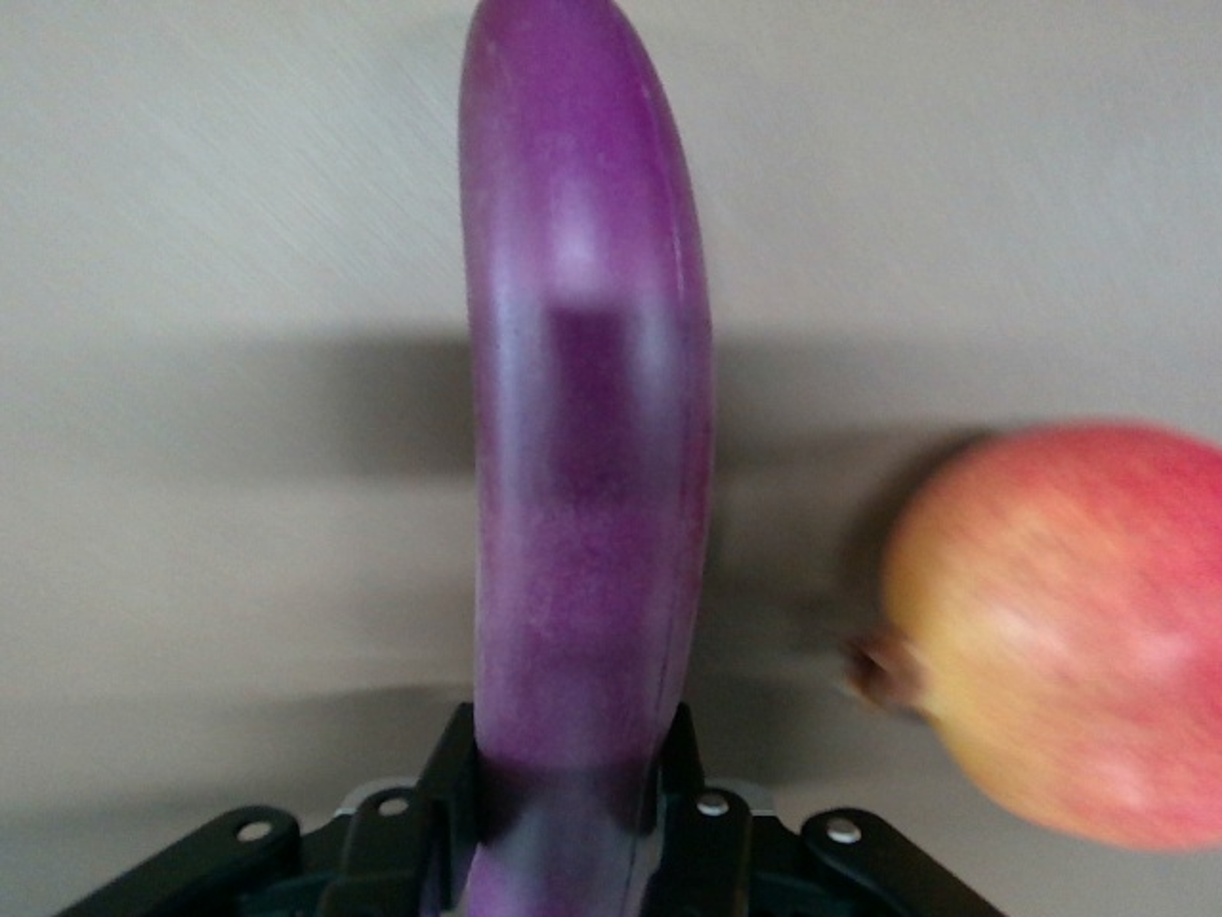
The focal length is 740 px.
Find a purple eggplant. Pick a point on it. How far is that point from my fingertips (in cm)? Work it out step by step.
Where the fingertips would meet: pixel (570, 746), depth ~ 16.4 cm
Purple eggplant: pixel (592, 335), depth ~ 10.0 cm
Forward = object depth - fingertip depth = 10.0 - 16.4 = -6.4 cm
Right of the fingertips ~ 0.7 cm
Down from the fingertips ~ -8.0 cm
Straight-line distance = sqrt(forward**2 + right**2 + down**2) = sqrt((-6.4)**2 + 0.7**2 + (-8.0)**2) = 10.3 cm
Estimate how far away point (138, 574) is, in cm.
14.8
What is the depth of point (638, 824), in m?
0.126
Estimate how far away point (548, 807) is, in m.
0.119
